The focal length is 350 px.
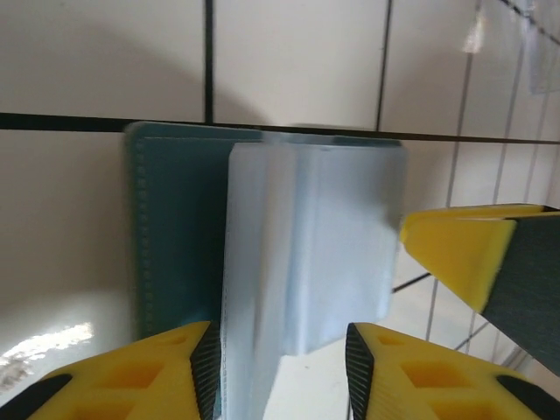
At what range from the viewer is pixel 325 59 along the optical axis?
149 millimetres

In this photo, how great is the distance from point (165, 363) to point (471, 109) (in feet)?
0.874

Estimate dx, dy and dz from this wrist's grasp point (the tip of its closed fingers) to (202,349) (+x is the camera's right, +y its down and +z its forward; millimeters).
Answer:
(-19, -3, -15)

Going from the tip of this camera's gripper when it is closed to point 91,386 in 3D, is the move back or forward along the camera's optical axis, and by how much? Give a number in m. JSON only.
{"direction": "back", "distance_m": 0.033}

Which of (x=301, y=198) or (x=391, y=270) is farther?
(x=391, y=270)

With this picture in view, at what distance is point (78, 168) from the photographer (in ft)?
0.317

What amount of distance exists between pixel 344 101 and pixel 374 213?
56mm

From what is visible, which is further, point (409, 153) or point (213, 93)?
point (409, 153)

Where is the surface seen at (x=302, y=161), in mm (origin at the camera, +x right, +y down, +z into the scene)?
(9, -19, 133)

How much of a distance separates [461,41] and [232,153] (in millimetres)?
209

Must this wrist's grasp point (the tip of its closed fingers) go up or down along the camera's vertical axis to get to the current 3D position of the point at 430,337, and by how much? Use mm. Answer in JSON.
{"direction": "down", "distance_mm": 71}

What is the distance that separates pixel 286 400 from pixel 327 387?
33 millimetres

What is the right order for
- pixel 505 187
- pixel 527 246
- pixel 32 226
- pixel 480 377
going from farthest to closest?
pixel 505 187 → pixel 527 246 → pixel 32 226 → pixel 480 377

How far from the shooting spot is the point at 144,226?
0.098 meters

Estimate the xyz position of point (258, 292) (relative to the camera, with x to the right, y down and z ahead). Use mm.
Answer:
(-6, 23, 97)

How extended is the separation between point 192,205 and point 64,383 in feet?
0.186

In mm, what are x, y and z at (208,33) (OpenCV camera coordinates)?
(-23, -59, 113)

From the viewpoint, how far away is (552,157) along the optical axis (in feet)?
1.407

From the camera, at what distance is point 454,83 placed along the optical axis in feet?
0.746

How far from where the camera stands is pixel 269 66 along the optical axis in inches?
5.16

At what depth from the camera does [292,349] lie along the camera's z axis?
153mm

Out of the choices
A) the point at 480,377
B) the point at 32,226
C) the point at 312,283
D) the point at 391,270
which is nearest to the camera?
the point at 480,377

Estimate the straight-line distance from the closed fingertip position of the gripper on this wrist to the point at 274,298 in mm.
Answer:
37

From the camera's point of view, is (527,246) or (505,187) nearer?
(527,246)

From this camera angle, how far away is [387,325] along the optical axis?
0.233 meters

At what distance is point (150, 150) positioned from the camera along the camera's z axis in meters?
0.095

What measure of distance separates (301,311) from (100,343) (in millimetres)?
77
